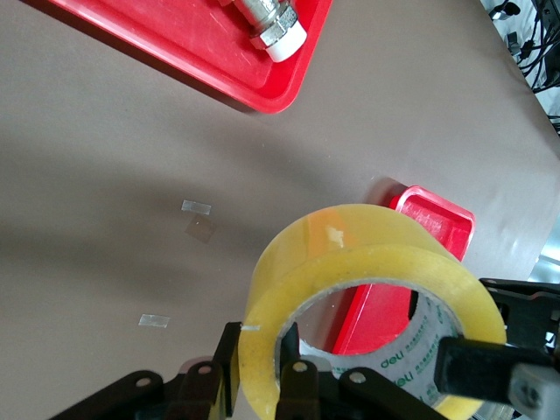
Give the depth of the roll located at (x=376, y=236) relative to the camera. I need it in cm. Round it.
about 13 cm
what depth is pixel (x=493, y=248) at
I need it in cm. Round it.
about 82 cm
How far is the roll located at (x=376, y=236) located from pixel (x=493, y=248) (cm)? Round it.
about 84 cm
How much distance lies between pixel (x=490, y=20) and pixel (x=174, y=84), point to point (cm)? Round it.
about 53 cm
